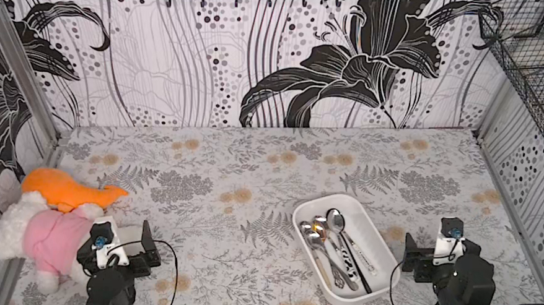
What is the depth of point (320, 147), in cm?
120.9
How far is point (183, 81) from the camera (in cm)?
115.3
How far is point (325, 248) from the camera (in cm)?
100.3
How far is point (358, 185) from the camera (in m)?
1.13
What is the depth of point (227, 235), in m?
1.03
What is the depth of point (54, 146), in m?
1.26
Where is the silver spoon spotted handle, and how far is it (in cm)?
(347, 263), 95.8 cm
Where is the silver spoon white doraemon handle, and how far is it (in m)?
(311, 236), 0.999 m
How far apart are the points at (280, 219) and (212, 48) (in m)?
0.44
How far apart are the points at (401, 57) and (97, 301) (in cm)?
87.5
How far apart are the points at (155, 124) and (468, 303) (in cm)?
88.2
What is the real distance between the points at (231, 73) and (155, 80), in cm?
19.3
